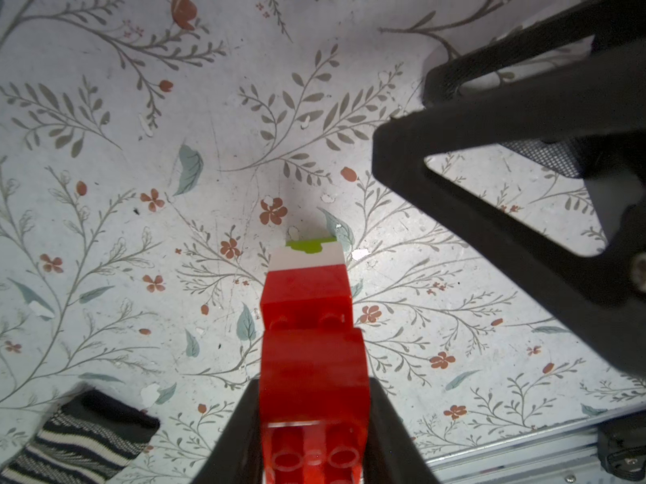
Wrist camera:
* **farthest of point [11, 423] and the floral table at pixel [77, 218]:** point [11, 423]
